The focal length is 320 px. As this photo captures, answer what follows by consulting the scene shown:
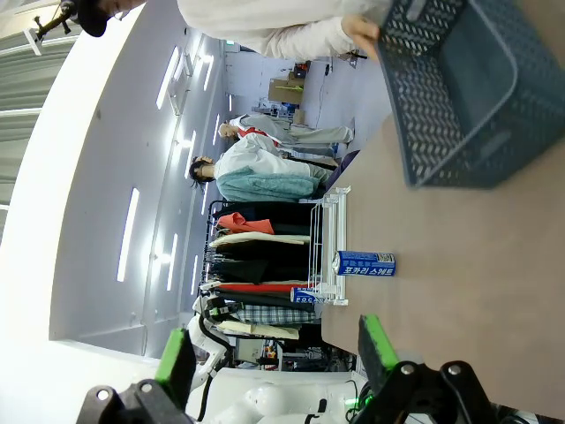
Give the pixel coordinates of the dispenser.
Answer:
[326,238]

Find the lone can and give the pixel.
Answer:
(365,262)

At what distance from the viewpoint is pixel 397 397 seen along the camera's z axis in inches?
3.30

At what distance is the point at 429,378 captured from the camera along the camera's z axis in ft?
0.298

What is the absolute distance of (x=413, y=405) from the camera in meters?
0.086

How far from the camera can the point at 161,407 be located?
78 mm

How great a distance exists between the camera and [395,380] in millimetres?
90

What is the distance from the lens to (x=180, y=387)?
107 millimetres
